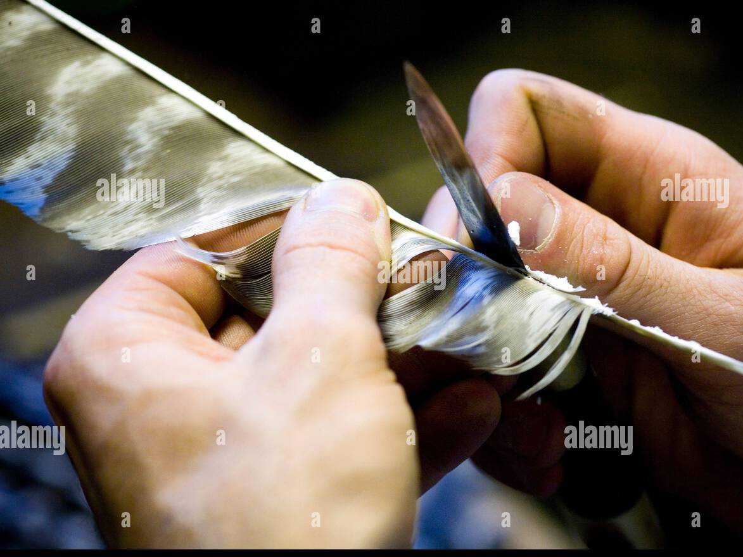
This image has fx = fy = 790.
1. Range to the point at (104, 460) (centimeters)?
13.0cm
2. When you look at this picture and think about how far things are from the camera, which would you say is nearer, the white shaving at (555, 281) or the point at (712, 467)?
The white shaving at (555, 281)
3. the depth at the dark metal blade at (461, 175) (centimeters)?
14.5cm
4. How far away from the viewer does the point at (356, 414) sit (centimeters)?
12.4cm
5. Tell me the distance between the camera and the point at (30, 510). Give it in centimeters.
23.2cm
